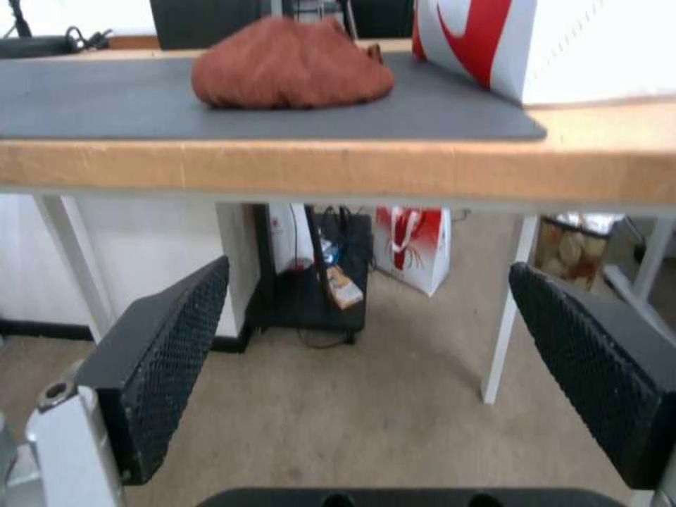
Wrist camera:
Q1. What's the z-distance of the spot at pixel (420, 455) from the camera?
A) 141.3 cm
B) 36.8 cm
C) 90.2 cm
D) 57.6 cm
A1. C)

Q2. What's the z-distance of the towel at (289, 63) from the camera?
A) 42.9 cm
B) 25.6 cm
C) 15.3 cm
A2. B)

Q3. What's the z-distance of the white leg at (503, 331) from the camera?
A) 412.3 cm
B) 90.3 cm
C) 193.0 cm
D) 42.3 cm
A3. B)

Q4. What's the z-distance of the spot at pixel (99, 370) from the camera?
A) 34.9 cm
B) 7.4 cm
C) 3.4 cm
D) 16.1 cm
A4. B)

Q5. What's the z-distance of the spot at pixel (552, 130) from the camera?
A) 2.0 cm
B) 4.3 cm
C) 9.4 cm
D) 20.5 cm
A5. D)

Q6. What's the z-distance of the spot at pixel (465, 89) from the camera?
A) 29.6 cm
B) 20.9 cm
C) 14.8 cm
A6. A)

